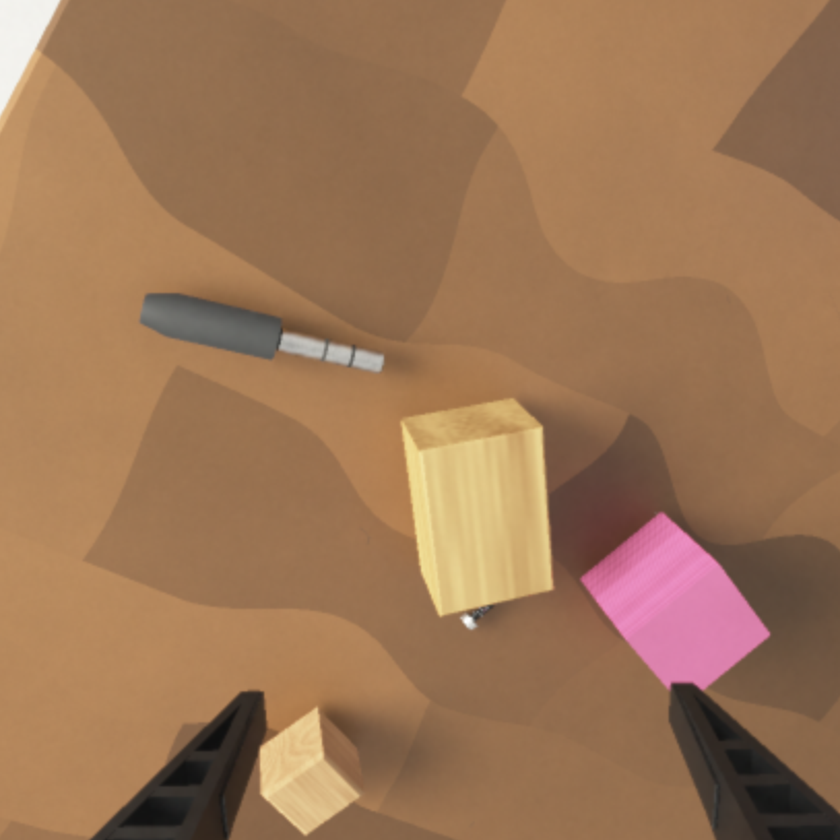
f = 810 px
**What's the horizontal offset of the cube at pixel <310, 770> from the tool tip in this view? Measure in millimeters. Just the number. Use signs: + is right.**
-46

**How far is the bolt from where the fingertips are? Measure in millimeters. Just the number.**
110

**How much should the end effector move right or left, up or down, and forward or back to get to the block at pixel <479, 504>? Measure in millimeters. Just the number. Use signs: + is right and up and forward.**
(4, 11, 75)

**Work out how much the end effector should move sideways and vertically to point at the plug. Measure in millimeters. Just the number. Use signs: + is right and up.**
(-56, 60)

**Tell me the sideways distance I'd have to cover to line up with the cube at pixel <675, 605>. Measure in millimeters. Just the number. Positive means right.**
63

**To get my fingers lined up with the spot at <698, 89>, which way and how far do I move sideways? Measure in millimeters. Just the number. Use signs: + is right.**
67

